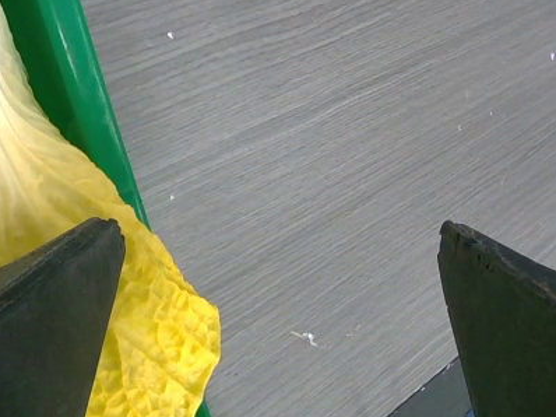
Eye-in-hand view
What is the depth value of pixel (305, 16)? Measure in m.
0.273

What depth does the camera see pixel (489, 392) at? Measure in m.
0.116

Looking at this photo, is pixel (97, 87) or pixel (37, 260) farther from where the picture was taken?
pixel (97, 87)

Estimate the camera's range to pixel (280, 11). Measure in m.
0.264

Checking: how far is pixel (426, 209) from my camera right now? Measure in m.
0.362

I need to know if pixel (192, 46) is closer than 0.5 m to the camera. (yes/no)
Yes.

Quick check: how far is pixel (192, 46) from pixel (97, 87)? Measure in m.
0.088

